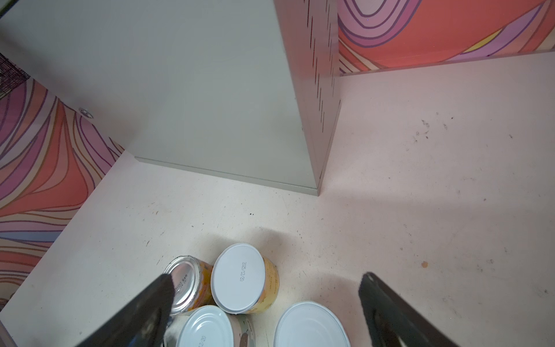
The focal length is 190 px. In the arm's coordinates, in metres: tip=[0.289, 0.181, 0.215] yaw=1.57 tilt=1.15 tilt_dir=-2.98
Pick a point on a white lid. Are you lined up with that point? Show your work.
White lid: pixel (309, 326)
Going straight down, the gripper lands at: (309, 310)
Error right in the image ≈ -0.001 m
Error up in the image ≈ -0.013 m
Image right, in the arm's axes = (cos(yaw), sin(yaw)) = (cos(1.57), sin(1.57)) = (0.001, 1.000)
Image up, in the arm's axes = (-sin(yaw), cos(yaw)) = (-1.000, 0.001)
Move = error right × image right + error up × image up = -0.001 × (0.001, 1.000) + (-0.013) × (-1.000, 0.001) = (0.013, -0.001) m
Target = tip + move = (0.289, 0.181) + (0.013, -0.001) = (0.302, 0.180) m
Distance to move = √(0.013² + (-0.001)²) = 0.013 m
Lined up (within 0.02 m)? 0.013 < 0.02, so yes
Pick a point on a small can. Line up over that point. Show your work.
Small can: pixel (189, 271)
Going straight down, the gripper lands at: (309, 310)
Error right in the image ≈ -0.148 m
Error up in the image ≈ 0.043 m
Image right, in the arm's axes = (cos(yaw), sin(yaw)) = (cos(1.57), sin(1.57)) = (0.001, 1.000)
Image up, in the arm's axes = (-sin(yaw), cos(yaw)) = (-1.000, 0.001)
Move = error right × image right + error up × image up = -0.148 × (0.001, 1.000) + 0.043 × (-1.000, 0.001) = (-0.043, -0.148) m
Target = tip + move = (0.289, 0.181) + (-0.043, -0.148) = (0.246, 0.033) m
Distance to move = √((-0.043)² + (-0.148)²) = 0.154 m
Lined up before the move (within 0.02 m)? 0.154 ≥ 0.02, so no
